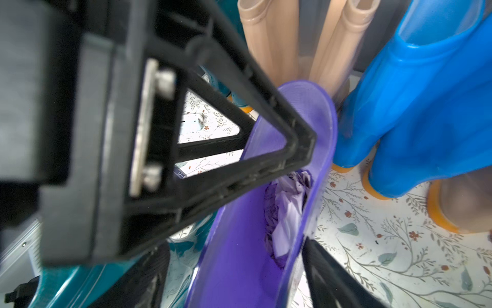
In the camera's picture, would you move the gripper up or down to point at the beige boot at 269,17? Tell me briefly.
Direction: up.
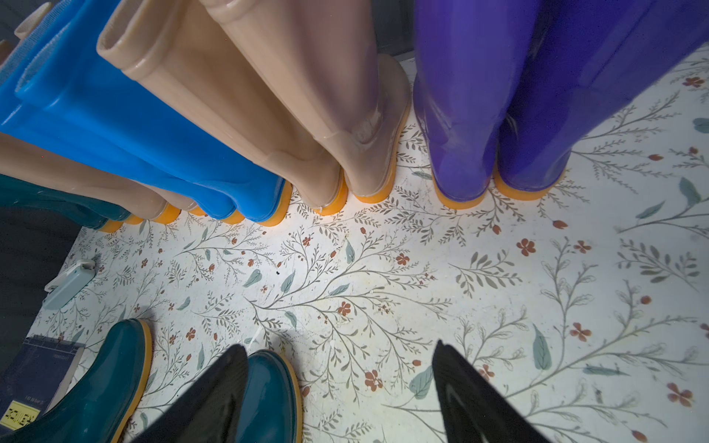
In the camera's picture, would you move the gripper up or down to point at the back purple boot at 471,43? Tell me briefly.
Direction: up.
